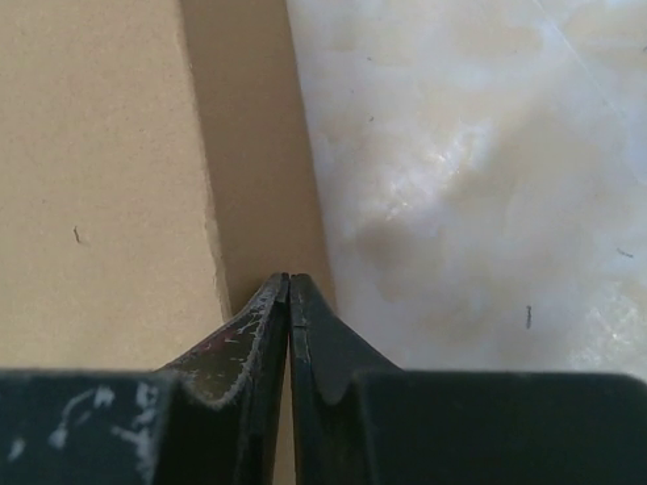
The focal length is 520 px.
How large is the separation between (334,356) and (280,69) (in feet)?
0.361

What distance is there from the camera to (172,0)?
0.414 ft

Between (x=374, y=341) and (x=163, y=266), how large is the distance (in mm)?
81

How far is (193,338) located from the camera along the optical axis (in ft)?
0.452

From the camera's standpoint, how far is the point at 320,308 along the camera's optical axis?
0.114m

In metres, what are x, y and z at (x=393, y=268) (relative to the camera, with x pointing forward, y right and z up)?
(0.176, 0.023, -0.009)

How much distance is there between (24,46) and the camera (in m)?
0.146

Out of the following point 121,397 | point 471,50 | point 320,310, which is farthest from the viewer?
point 471,50

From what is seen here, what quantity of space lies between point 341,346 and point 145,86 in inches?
3.50

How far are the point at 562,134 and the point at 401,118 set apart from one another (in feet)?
0.154

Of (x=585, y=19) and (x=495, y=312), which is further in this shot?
(x=495, y=312)

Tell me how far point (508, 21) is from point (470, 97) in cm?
2.4

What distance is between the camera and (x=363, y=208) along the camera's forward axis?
17.6 centimetres

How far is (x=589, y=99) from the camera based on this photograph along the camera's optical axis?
0.147m

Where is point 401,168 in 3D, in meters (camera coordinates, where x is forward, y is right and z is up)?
(0.169, 0.025, 0.024)

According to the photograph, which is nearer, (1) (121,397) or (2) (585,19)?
(1) (121,397)

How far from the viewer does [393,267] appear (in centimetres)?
17.6

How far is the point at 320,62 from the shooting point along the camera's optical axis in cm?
17.2

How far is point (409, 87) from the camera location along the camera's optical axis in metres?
0.163

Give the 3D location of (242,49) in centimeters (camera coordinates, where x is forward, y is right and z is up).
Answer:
(14.8, -2.4, 5.7)

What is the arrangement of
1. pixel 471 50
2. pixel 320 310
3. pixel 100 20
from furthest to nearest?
pixel 471 50 → pixel 100 20 → pixel 320 310

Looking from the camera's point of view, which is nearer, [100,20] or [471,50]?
[100,20]

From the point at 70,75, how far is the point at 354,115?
0.089 m
